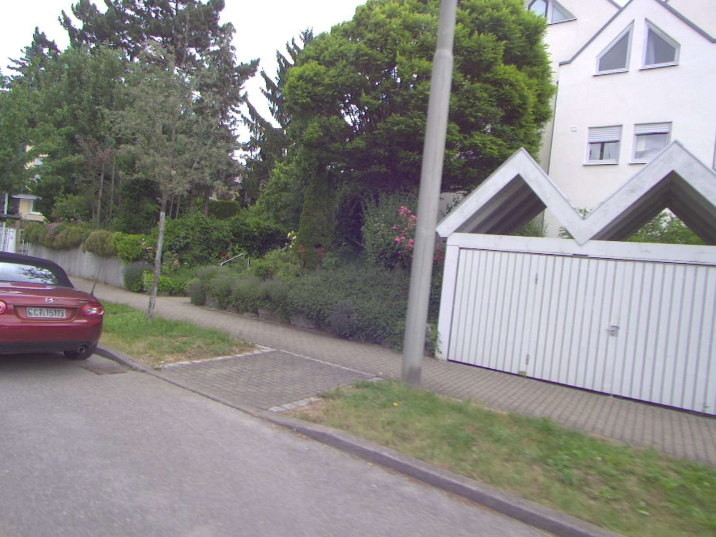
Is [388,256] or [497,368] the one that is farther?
[388,256]

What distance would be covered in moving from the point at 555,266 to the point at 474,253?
1.43 m

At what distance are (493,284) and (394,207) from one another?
3662mm

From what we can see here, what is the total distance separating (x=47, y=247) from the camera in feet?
55.3

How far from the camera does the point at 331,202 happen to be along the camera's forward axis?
12.0 m

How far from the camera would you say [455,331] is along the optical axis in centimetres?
814

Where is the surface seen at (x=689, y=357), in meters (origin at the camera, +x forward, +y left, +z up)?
(6.15, -4.84, -1.24)

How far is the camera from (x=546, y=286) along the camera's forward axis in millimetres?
7248

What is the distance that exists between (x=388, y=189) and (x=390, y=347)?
4.76 metres

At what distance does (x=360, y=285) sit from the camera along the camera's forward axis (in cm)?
1009

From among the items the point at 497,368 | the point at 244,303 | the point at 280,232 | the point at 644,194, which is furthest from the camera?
the point at 280,232

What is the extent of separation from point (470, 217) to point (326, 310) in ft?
12.0

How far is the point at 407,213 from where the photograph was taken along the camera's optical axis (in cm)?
1032

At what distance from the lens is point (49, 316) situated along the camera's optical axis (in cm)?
513

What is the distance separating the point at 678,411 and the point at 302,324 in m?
7.32

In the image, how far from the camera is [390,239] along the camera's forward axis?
10.3 metres

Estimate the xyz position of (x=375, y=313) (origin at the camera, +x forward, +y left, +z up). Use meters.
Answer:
(9.08, -0.37, -0.90)

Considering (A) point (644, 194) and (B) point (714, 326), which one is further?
(A) point (644, 194)

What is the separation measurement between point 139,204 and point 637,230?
15266 mm

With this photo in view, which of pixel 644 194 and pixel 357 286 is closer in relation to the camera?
pixel 644 194

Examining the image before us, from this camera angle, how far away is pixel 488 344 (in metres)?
7.75

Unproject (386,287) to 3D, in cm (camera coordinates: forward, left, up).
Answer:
(996, -66, -41)

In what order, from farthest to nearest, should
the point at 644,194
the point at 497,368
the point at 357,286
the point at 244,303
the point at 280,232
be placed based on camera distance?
the point at 280,232, the point at 244,303, the point at 357,286, the point at 497,368, the point at 644,194
